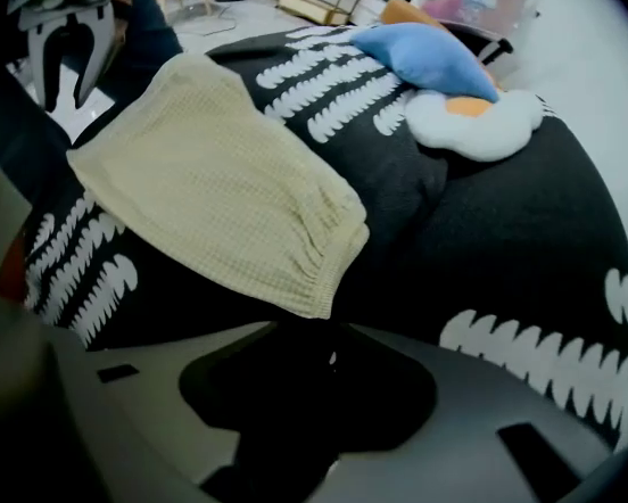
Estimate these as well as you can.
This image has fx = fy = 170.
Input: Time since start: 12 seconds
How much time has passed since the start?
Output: 12 seconds
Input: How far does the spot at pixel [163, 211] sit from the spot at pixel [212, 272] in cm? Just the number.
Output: 8
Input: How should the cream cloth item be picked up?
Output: Pinch a fold and lift gently
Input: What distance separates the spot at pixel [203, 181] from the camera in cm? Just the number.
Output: 15
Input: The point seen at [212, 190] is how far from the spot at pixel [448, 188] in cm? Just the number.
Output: 35
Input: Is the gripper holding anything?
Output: The gripper doesn't appear to be holding anything.
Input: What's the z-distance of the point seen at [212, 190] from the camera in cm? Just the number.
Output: 15
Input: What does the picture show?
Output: A cream textured cloth item lies on a black surface with white jagged patterns, with a blue cushion and a white and orange plush item behind it.
